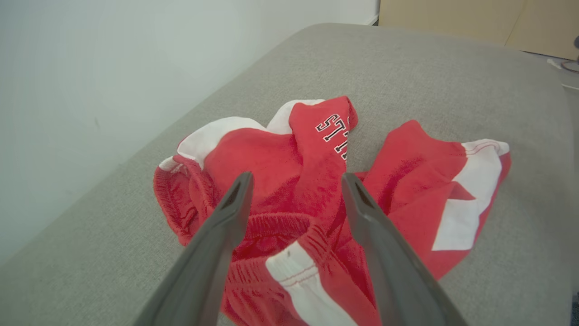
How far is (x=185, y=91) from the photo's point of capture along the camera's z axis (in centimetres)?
50.7

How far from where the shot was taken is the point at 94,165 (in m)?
0.41

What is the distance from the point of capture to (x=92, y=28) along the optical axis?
339 mm

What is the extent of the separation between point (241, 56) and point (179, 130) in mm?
369

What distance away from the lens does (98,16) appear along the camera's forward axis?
0.34 meters

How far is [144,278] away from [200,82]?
1.560ft

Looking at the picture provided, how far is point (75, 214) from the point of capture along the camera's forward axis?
255 mm

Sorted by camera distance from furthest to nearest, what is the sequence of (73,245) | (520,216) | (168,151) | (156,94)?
(156,94) > (168,151) > (73,245) > (520,216)

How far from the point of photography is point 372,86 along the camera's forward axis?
0.31 meters

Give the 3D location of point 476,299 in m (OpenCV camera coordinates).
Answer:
(0.141, 0.097, 0.159)

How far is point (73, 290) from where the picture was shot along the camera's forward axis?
18.5cm

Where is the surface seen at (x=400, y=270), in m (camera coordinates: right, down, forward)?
(0.032, 0.028, 0.062)

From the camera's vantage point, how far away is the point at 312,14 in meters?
0.79

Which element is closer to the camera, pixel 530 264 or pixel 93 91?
pixel 530 264

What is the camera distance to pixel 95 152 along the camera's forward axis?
0.40 meters

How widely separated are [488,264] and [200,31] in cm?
62.8

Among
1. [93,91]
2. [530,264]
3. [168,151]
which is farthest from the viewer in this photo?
[93,91]

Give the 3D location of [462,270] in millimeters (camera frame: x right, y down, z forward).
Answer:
(138, 79, 171)

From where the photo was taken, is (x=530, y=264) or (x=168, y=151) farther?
(x=168, y=151)

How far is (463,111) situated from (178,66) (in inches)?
21.05

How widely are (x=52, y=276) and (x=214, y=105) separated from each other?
0.979ft

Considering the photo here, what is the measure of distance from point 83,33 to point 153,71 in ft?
0.40

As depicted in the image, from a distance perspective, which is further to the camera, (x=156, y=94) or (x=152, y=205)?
(x=156, y=94)
